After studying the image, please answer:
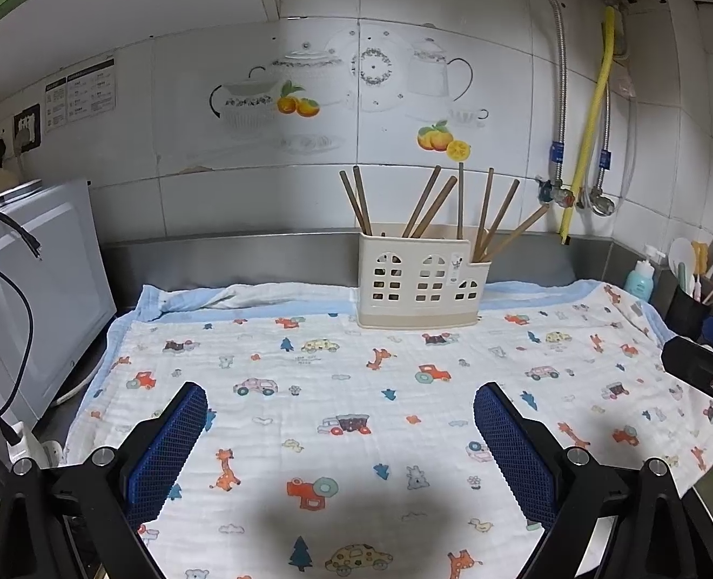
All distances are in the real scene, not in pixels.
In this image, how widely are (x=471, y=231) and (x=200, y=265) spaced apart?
0.445 m

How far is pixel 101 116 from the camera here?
38.3 cm

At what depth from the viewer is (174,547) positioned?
18.1 cm

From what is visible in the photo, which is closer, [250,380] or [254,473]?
[254,473]

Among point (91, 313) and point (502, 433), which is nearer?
point (502, 433)

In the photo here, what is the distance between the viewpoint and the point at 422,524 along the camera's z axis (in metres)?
0.228

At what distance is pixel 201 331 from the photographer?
45.9cm

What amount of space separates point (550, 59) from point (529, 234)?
37.0 centimetres

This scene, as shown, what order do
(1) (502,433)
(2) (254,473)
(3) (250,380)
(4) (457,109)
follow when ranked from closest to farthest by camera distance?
1. (1) (502,433)
2. (2) (254,473)
3. (3) (250,380)
4. (4) (457,109)

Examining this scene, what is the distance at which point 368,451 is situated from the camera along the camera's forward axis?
0.984 feet

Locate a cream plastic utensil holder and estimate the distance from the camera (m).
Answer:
(421, 288), 0.466 m

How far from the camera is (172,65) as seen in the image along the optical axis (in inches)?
14.89

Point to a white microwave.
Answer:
[29, 288]

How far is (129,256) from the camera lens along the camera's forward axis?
483 millimetres

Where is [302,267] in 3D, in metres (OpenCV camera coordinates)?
(-0.089, -0.036, 0.547)

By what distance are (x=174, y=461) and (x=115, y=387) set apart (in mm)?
374

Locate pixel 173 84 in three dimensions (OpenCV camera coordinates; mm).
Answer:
(-285, -328, 395)

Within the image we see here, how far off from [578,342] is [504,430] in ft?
1.662

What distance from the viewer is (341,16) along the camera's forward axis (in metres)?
0.392

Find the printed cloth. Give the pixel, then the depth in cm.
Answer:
(337, 428), 32.6 cm
